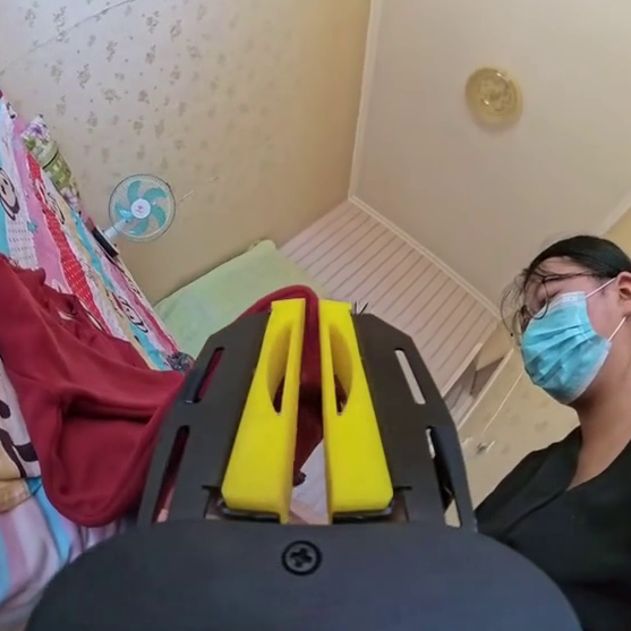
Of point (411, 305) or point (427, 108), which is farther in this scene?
point (411, 305)

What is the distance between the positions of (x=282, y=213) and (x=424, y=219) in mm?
1691

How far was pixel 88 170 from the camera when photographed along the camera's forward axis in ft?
5.141

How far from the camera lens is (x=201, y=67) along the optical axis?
1621mm

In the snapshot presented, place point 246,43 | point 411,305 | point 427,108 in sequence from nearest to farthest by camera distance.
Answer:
point 246,43 → point 427,108 → point 411,305

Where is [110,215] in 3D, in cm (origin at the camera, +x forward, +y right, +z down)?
(169.6, -127.6, -61.4)

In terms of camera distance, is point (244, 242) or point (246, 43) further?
point (244, 242)

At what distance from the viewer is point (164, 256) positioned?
101.03 inches

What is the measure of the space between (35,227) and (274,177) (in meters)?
2.537

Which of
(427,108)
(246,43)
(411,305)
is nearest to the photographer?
(246,43)

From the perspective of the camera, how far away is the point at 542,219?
8.294 feet

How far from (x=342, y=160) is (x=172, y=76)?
7.703 feet

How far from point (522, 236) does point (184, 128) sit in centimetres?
320.5

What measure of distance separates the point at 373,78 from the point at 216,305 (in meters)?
2.768

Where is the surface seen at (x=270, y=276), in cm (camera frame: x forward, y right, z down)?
(320.0, -45.9, -38.8)

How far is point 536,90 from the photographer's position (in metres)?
1.778

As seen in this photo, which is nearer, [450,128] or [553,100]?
[553,100]

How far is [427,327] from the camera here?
353.4 centimetres

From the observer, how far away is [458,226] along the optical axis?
333.9 centimetres

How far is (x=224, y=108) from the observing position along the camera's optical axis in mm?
1990

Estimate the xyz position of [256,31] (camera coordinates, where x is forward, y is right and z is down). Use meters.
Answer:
(1.659, -0.411, -1.951)

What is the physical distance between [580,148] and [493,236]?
1.358 meters

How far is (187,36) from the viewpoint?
1.394 meters
